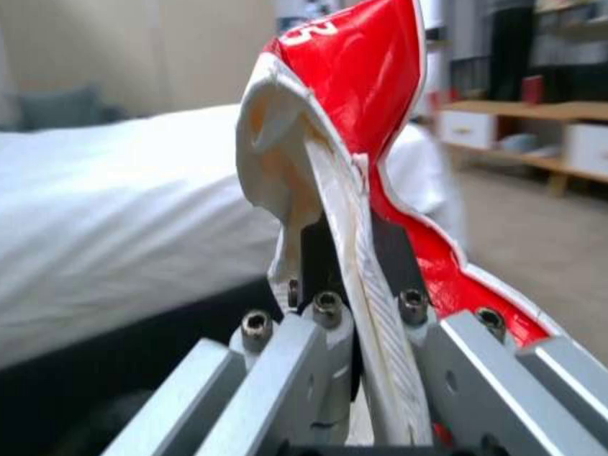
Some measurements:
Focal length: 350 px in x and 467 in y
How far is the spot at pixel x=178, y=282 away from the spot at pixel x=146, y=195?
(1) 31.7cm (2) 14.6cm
2
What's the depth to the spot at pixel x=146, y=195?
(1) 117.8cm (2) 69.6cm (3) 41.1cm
2
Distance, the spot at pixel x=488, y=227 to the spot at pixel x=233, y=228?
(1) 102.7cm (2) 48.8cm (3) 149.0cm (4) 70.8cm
3
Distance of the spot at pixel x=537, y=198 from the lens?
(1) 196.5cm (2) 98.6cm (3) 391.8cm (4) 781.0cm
1
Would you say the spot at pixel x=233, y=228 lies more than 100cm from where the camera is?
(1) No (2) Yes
1
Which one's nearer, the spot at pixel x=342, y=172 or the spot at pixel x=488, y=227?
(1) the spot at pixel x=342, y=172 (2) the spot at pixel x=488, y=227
1
